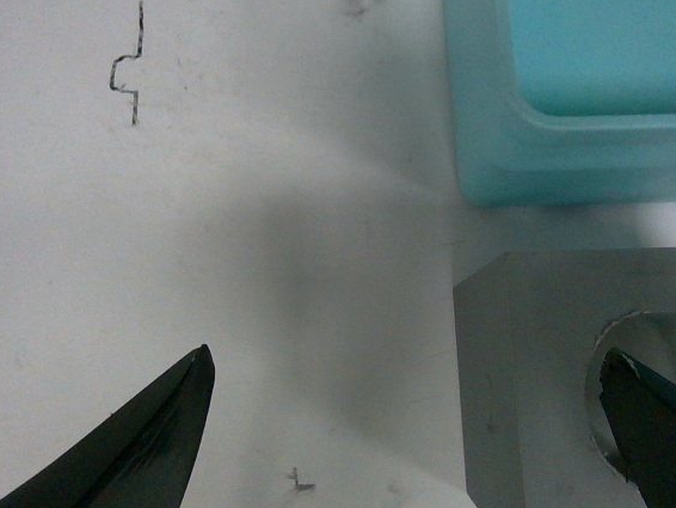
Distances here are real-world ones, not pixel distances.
I want to know how far pixel (307, 428) is from pixel (645, 157). 16.6 cm.
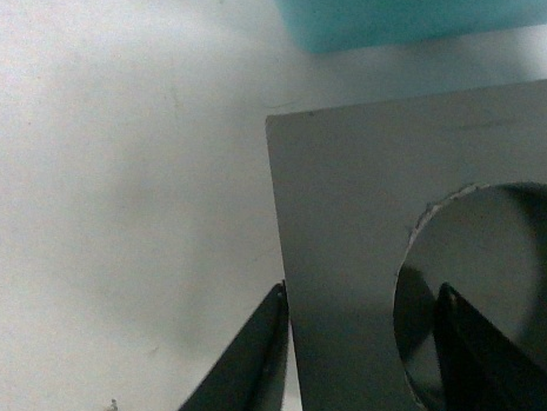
I want to know how far pixel (394, 28) is from pixel (132, 145). 9.9 cm.
